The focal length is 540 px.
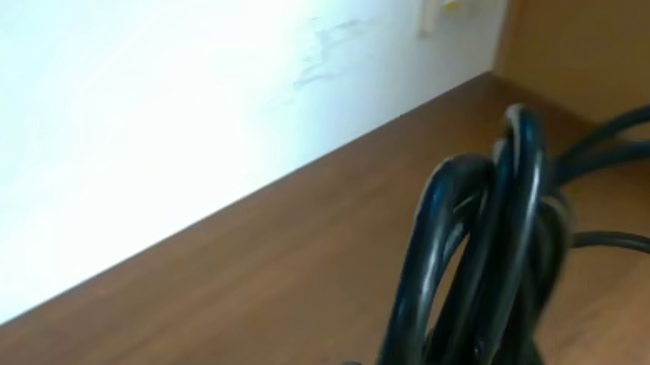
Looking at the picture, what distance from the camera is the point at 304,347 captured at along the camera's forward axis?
553mm

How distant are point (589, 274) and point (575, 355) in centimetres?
12.8

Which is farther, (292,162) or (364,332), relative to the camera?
(292,162)

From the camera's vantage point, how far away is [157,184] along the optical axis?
24.40 inches

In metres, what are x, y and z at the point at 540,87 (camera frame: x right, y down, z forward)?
(0.394, -0.174, 0.951)

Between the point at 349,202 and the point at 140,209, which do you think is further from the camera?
the point at 349,202

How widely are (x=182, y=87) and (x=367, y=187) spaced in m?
0.28

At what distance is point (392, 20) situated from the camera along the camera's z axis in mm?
748

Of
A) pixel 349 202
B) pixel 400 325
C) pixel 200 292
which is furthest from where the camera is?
pixel 349 202

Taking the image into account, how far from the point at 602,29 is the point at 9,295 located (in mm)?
867

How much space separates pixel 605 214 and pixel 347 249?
37.0 cm

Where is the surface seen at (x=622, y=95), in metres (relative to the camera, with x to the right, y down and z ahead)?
(0.489, -0.144, 0.837)

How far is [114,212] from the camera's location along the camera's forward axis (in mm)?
599

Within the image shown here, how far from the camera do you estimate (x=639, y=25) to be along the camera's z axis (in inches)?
30.49

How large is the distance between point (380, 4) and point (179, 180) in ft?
1.12

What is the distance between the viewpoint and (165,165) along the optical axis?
61.4 centimetres

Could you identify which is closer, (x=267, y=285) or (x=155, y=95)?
(x=155, y=95)

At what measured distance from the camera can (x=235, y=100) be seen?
25.04 inches

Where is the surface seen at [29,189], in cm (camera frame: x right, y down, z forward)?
(-26.2, 0.7, 52.5)

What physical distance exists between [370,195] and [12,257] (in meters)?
0.40

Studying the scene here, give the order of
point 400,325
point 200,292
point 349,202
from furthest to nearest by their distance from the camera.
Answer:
point 349,202 → point 200,292 → point 400,325

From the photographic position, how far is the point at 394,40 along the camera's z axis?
0.77 m

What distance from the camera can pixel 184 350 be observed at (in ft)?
1.81
